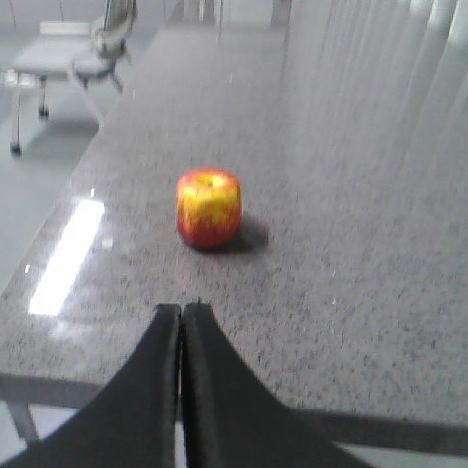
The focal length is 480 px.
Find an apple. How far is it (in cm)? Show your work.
Pixel: (209, 190)
Opposite edges: (207, 167), (210, 246)
Size in the image = √((210 − 207)² + (246 − 167)²) = 79 px
Physical size ≈ 8.0 cm
Distance from the camera = focal length × physical size ÷ size in the image = 480 × 8.0 ÷ 79 = 48.6 cm
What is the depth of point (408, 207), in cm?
53.9
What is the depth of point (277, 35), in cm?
112.2
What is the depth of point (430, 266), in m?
0.461
